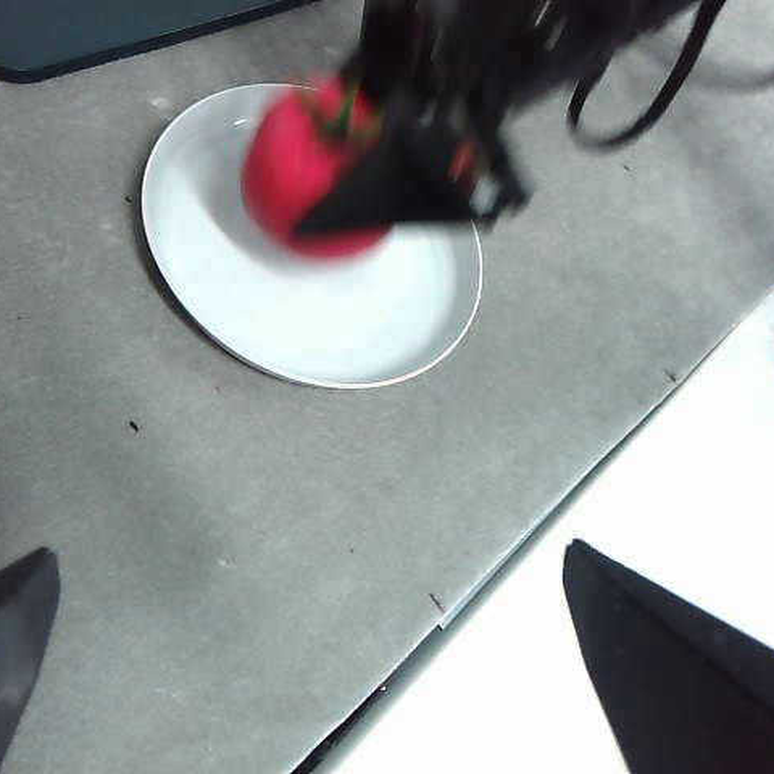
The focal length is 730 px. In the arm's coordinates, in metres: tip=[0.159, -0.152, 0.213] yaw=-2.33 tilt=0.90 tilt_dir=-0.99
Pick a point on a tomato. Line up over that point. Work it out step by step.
Tomato: pixel (302, 152)
Where the gripper would land: (178, 700)
Offset right in the image ≈ 0.024 m
Offset up in the image ≈ 0.214 m
Image right, in the arm's axes = (cos(yaw), sin(yaw)) = (cos(-2.33), sin(-2.33)) = (-0.688, -0.725)
Image up, in the arm's axes = (-sin(yaw), cos(yaw)) = (0.725, -0.688)
Move = offset right × image right + offset up × image up = 0.024 × (-0.688, -0.725) + 0.214 × (0.725, -0.688) = (0.139, -0.165) m
New position = tip + move = (0.159, -0.152) + (0.139, -0.165) = (0.298, -0.317) m
Length of the move = √(0.139² + (-0.165)²) = 0.216 m
Already lined up (within 0.02 m)? 0.216 ≥ 0.02, so no
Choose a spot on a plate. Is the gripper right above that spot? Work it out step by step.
Plate: pixel (318, 323)
Where the gripper would land: (178, 700)
Offset right in the image ≈ 0.053 m
Offset up in the image ≈ 0.179 m
Image right, in the arm's axes = (cos(yaw), sin(yaw)) = (cos(-2.33), sin(-2.33)) = (-0.688, -0.725)
Image up, in the arm's axes = (-sin(yaw), cos(yaw)) = (0.725, -0.688)
Move = offset right × image right + offset up × image up = 0.053 × (-0.688, -0.725) + 0.179 × (0.725, -0.688) = (0.093, -0.162) m
New position = tip + move = (0.159, -0.152) + (0.093, -0.162) = (0.252, -0.314) m
Length of the move = √(0.093² + (-0.162)²) = 0.187 m
Lined up (within 0.02 m)? 0.187 ≥ 0.02, so no
